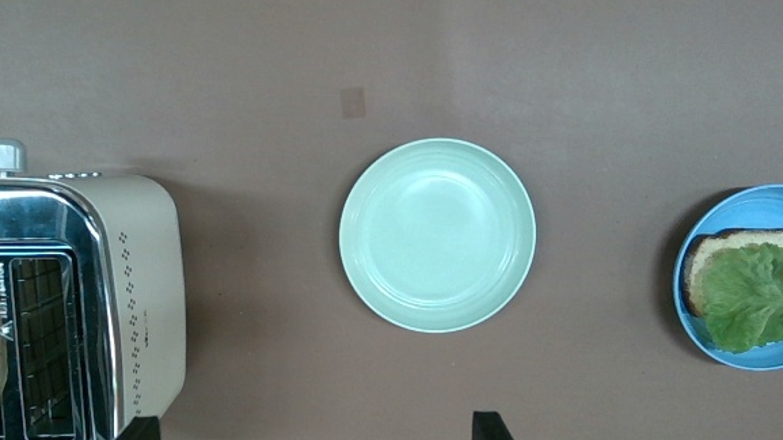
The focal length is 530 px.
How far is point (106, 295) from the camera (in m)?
0.376
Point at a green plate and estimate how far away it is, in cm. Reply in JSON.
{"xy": [437, 224], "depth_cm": 54.5}
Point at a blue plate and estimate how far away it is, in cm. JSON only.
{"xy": [753, 208], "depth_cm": 54.7}
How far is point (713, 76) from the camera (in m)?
0.537
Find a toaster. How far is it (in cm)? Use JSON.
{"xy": [79, 247], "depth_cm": 36.7}
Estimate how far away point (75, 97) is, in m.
0.529
